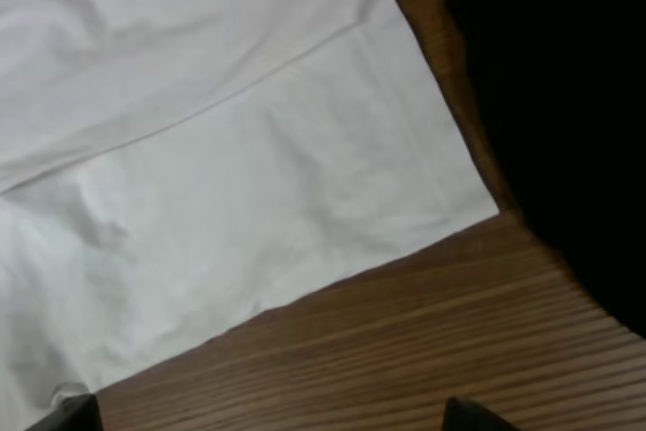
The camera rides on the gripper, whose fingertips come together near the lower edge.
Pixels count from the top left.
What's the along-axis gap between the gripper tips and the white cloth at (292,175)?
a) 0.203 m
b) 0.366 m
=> a
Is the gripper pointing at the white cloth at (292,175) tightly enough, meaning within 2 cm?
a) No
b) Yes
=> b
